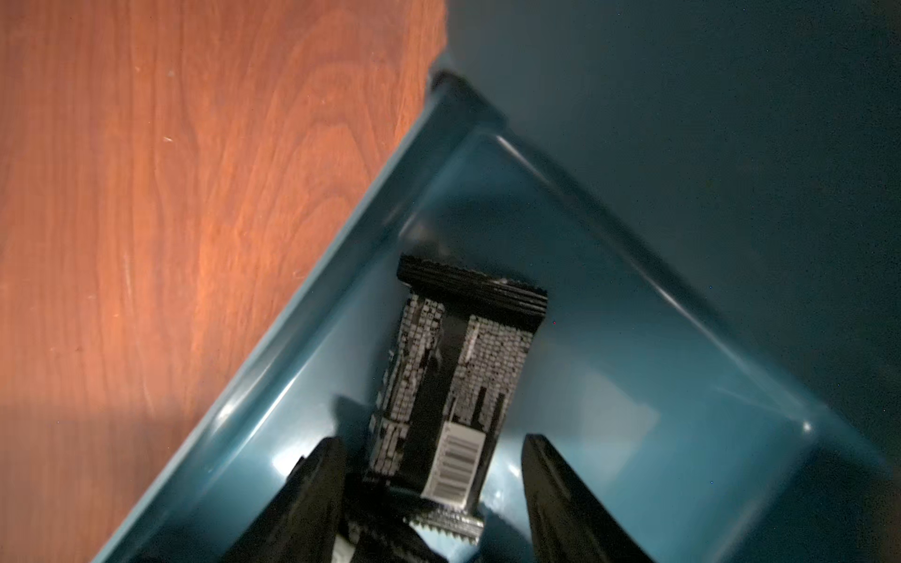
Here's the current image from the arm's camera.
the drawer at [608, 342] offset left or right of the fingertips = Right: 7 cm.
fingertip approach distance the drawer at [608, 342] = 4 cm.
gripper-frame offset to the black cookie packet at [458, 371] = Right: 1 cm, up: 1 cm, forward: 2 cm.
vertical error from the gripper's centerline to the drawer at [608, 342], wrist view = Up: 1 cm.
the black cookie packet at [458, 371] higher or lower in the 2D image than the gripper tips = Higher.
